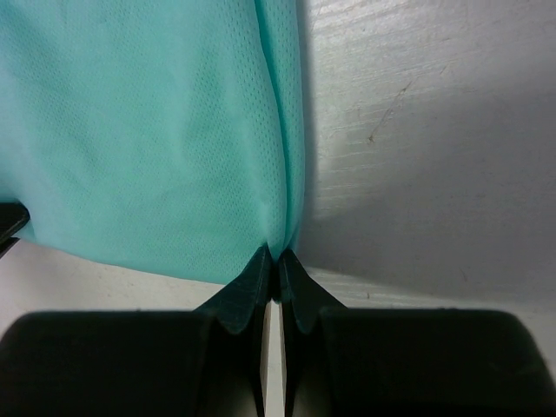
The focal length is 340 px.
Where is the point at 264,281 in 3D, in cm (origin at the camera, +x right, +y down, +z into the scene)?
(-0.4, 2.4, 10.9)

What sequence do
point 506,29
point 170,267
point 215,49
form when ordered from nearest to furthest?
point 506,29 → point 215,49 → point 170,267

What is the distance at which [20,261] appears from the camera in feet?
1.05

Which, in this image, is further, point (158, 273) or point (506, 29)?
point (158, 273)

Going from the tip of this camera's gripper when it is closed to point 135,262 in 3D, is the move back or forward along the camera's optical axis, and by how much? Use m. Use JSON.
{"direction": "forward", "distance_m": 0.039}

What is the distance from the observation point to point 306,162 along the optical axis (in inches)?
4.70

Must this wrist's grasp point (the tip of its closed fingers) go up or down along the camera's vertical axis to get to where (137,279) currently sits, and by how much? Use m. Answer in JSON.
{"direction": "down", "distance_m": 0.029}

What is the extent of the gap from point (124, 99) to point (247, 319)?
0.10m

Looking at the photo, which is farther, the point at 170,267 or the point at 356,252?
the point at 170,267

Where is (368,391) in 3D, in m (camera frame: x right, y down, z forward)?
(0.008, 0.015, 0.028)

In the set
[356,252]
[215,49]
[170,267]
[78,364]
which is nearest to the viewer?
[78,364]

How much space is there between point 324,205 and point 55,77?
4.97 inches

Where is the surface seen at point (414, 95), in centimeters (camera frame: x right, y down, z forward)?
(3.8, -3.1, 9.4)

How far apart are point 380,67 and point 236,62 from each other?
4.2 centimetres

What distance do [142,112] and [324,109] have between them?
0.237 feet

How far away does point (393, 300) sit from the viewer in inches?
5.35

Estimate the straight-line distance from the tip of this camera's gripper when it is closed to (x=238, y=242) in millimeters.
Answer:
14

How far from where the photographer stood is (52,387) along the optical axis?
1.15 inches

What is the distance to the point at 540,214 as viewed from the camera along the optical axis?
0.10m

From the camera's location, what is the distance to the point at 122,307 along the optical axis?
0.869 feet

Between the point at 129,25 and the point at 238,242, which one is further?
the point at 238,242

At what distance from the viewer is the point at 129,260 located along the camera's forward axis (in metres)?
0.19

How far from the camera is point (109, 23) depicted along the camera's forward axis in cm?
11.8

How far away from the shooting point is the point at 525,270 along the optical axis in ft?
0.35

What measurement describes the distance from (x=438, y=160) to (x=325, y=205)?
0.138 feet

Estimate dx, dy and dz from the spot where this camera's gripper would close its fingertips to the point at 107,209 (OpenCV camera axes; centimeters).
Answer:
(-8.3, -1.7, 2.5)
